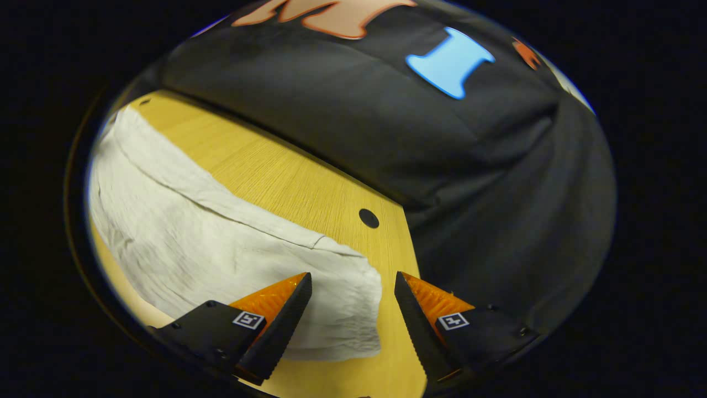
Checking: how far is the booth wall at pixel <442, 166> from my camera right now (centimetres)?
Approx. 47.7 centimetres.

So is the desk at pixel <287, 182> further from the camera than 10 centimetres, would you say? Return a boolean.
True

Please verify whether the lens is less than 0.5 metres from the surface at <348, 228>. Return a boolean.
True

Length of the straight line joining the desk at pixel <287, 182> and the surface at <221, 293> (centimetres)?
Approx. 24.9 centimetres.

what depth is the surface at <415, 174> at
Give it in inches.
Approx. 19.5 inches.

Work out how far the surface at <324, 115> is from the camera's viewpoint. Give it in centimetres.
Approx. 37.8 centimetres.

